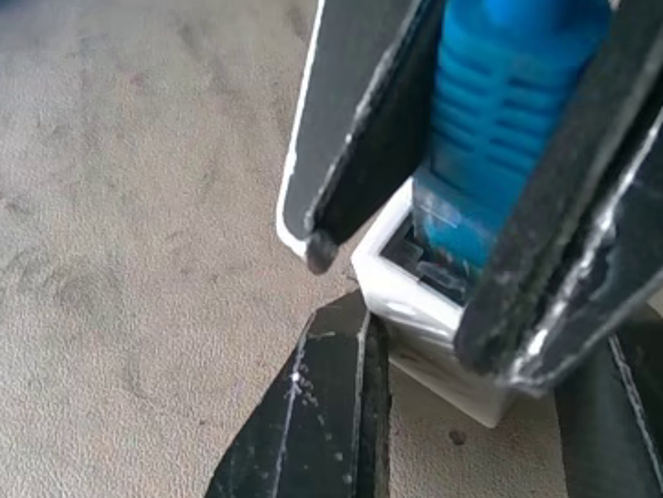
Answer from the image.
Q: Assess if the spot at pixel (656,475) is at a larger distance from the camera than the white coupler located at (429,315). (yes/no)
A: No
Q: Is the spot at pixel (55,248) more than 6 in from where the picture was taken? (yes/no)
A: No
Q: Depth reading at the spot at pixel (356,6)? In inches, please.
A: Approximately 2.2 in
Q: Is the spot at pixel (207,132) in excess of 10 in from the lens? (yes/no)
A: No
Q: Depth reading at the spot at pixel (651,368)? In inches, please.
A: Approximately 2.9 in
Q: Who's farther from the camera here, the spot at pixel (264,482) or the spot at pixel (400,299)?
A: The spot at pixel (400,299)
Q: Straight-line distance, the white coupler located at (429,315) to the spot at pixel (356,6)? In inches, please.
A: Approximately 1.7 in
